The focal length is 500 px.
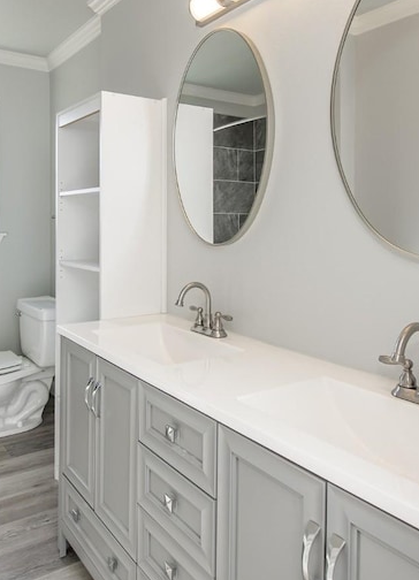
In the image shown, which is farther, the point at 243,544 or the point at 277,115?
the point at 277,115

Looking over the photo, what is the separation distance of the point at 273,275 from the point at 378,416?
0.63m

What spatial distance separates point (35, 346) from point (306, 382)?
2.31 metres

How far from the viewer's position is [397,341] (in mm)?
1316

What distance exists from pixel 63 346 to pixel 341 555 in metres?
1.31

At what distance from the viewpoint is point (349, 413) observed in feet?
4.32

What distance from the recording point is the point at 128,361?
1471 millimetres

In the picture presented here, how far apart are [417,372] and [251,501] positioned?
1.85 ft

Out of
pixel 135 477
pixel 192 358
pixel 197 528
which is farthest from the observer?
pixel 192 358

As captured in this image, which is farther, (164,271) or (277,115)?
(164,271)

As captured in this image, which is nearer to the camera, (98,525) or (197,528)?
(197,528)

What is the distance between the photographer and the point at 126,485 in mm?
1534

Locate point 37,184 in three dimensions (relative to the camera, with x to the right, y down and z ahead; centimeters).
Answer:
(-129, -79, 361)

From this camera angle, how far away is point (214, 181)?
196 cm

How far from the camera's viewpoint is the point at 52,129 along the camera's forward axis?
363 cm

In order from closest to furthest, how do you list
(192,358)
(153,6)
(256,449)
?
(256,449), (192,358), (153,6)

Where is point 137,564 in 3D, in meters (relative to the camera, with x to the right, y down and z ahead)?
(-0.21, 0.79, 1.49)

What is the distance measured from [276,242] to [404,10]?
0.74m

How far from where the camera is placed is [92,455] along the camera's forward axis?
5.64ft

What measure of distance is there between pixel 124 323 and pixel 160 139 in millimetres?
838

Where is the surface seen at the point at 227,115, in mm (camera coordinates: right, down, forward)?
(63, -656, 1869)

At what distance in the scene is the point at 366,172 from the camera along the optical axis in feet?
4.61

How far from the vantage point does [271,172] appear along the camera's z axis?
171 cm
